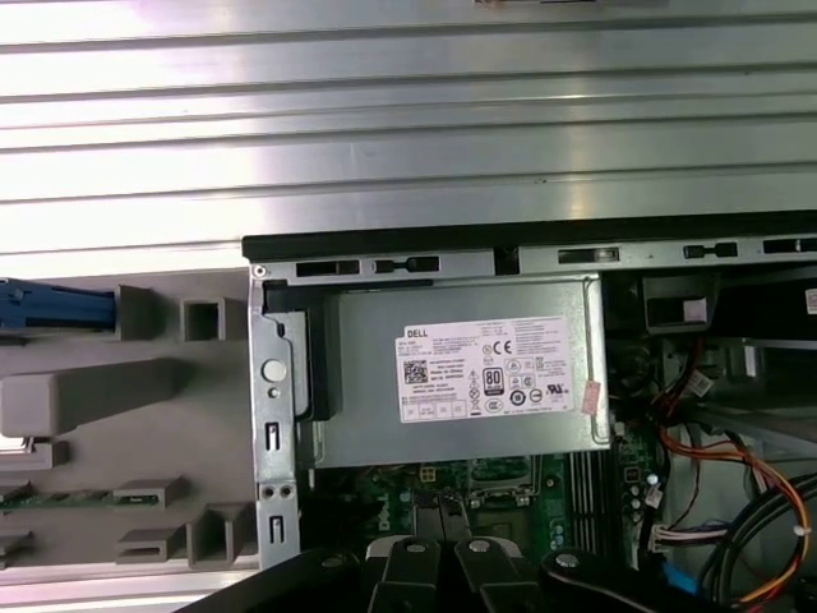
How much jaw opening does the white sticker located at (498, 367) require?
About 4.1 cm.
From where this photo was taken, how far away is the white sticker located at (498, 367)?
About 22.2 cm.
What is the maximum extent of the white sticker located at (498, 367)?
About 7.7 cm.
